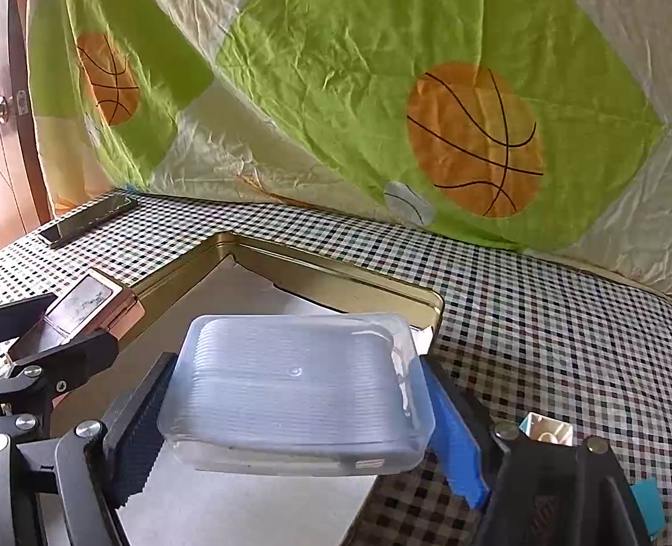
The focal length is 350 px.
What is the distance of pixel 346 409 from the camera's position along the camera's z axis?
0.093 meters

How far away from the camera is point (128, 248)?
1.184ft

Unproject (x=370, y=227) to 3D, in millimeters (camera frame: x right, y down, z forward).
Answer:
(43, -55, 427)

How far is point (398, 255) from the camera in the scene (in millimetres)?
375

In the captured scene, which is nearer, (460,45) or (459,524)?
(459,524)

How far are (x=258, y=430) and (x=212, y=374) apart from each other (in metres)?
0.024

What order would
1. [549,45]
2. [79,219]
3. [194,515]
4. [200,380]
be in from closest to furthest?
[200,380] < [194,515] < [549,45] < [79,219]

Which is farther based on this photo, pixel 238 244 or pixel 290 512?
pixel 238 244

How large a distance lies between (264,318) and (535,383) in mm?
225

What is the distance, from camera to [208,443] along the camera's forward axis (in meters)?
0.082

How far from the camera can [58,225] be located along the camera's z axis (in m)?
0.393

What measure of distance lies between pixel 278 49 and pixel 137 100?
24.0 centimetres

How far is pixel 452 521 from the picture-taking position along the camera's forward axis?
0.483ft

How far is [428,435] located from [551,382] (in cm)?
20.7

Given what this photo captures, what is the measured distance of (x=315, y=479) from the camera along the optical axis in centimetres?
16.2

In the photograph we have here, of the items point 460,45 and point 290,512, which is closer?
point 290,512

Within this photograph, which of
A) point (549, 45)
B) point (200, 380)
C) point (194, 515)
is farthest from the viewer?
point (549, 45)

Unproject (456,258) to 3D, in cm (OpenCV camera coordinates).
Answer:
(13.6, -1.6, 37.8)

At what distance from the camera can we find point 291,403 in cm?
9.4

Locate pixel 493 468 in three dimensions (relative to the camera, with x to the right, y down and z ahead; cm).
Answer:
(3.8, 4.5, 6.6)

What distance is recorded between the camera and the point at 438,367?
0.344 ft

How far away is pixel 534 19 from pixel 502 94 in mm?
92

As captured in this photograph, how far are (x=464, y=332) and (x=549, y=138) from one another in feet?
0.708
